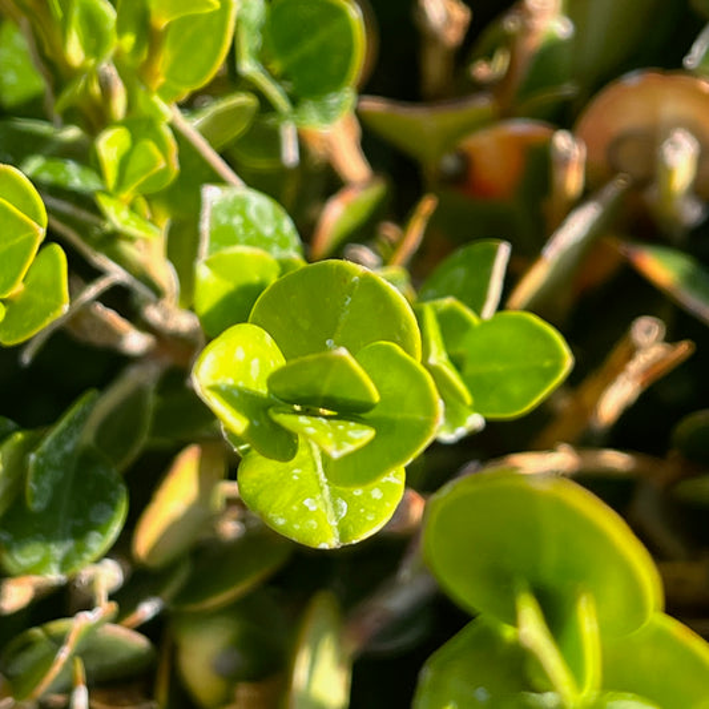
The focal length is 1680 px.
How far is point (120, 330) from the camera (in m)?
0.19
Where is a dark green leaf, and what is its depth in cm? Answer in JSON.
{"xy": [325, 382], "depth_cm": 16.1}
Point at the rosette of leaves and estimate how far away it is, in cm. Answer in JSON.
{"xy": [323, 402], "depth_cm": 16.5}
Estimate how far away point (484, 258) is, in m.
0.19
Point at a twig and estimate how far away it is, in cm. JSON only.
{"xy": [204, 148], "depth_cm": 18.7}
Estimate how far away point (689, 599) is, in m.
0.21
